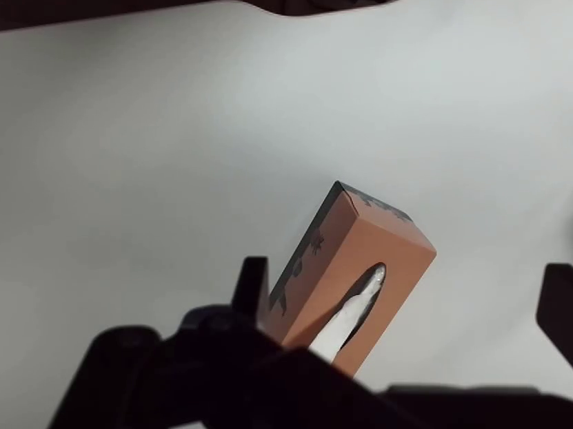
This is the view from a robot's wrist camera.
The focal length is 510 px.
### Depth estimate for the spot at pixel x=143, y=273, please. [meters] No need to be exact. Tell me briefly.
0.70 m from the camera.

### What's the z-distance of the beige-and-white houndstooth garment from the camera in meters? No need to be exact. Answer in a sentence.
I'd need a view that shows the beige-and-white houndstooth garment, and this one doesn't.

